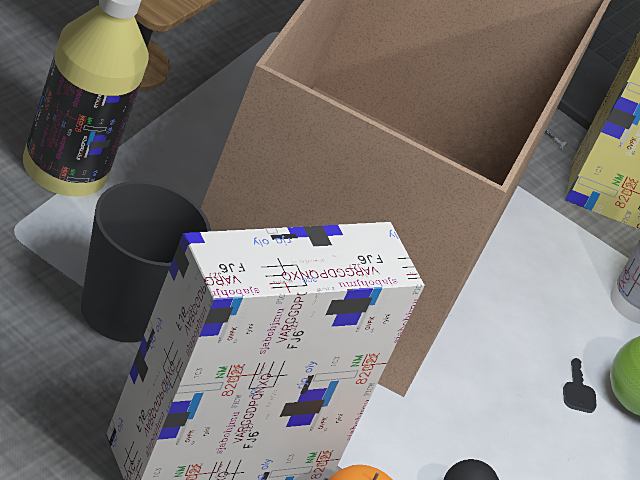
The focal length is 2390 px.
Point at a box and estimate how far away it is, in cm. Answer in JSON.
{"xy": [263, 352], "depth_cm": 160.4}
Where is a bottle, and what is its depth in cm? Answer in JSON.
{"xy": [87, 100], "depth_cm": 181.4}
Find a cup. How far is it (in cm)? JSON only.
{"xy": [124, 275], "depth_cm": 172.7}
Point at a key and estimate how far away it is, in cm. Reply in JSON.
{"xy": [579, 391], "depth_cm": 189.7}
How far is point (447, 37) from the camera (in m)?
1.996
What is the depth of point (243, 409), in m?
1.644
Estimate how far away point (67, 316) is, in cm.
178.7
